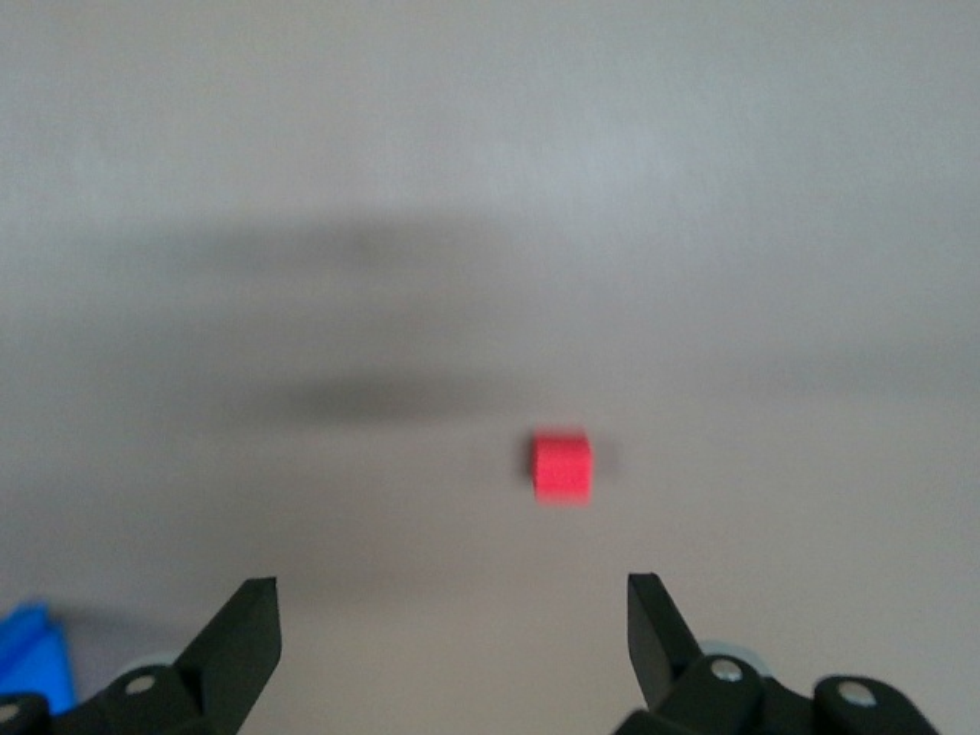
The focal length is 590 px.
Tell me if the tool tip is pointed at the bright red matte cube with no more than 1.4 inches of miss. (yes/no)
No
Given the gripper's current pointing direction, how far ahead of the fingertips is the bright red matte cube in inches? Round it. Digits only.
9
